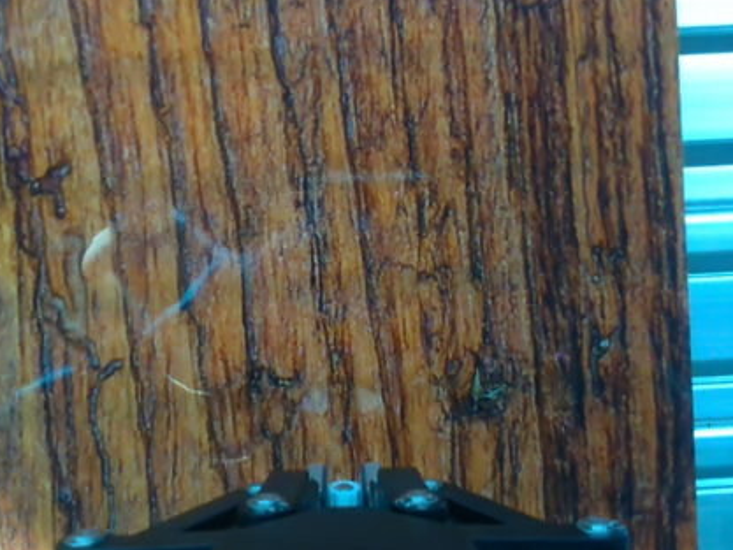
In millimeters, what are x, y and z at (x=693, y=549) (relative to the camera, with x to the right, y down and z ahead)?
(121, 101, 299)

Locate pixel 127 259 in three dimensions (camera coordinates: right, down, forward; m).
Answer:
(-0.084, -0.006, 0.279)

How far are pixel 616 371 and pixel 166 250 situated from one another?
167mm

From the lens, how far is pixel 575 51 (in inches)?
10.91

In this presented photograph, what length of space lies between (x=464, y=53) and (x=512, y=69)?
0.017m

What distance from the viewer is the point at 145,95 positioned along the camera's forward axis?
0.896ft

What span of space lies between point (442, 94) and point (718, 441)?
0.534 ft

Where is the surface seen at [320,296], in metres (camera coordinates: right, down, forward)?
(-0.016, 0.008, 0.283)

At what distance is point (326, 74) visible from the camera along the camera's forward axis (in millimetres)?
275

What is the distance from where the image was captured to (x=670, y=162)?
0.932ft

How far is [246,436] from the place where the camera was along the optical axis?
0.943 feet

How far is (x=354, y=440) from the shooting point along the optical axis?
0.289 m

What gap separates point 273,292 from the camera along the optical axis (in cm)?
28.2

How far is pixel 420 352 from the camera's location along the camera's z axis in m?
0.287

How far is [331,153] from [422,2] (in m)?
0.061

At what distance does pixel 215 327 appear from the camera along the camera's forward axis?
28.3cm

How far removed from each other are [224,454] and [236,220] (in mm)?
85

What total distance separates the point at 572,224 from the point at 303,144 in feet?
0.326
